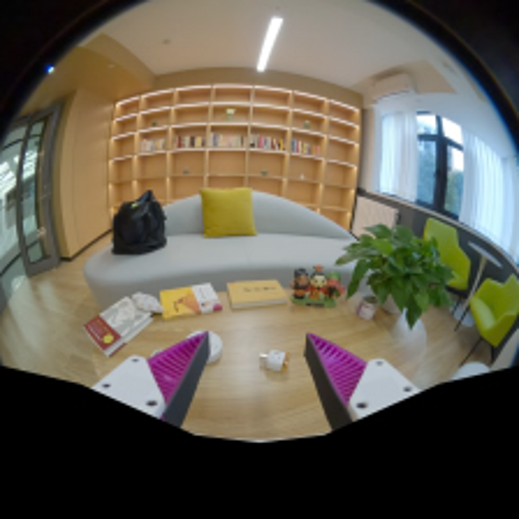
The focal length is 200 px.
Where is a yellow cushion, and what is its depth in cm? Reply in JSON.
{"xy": [225, 212], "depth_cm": 143.9}
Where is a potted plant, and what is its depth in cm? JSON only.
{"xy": [404, 267], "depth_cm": 53.3}
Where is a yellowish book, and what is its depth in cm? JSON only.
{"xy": [242, 295], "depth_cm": 69.8}
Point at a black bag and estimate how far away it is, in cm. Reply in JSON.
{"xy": [137, 228], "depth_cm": 100.2}
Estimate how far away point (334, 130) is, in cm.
263.8
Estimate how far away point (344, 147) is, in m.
2.809
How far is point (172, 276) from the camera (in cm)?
96.5
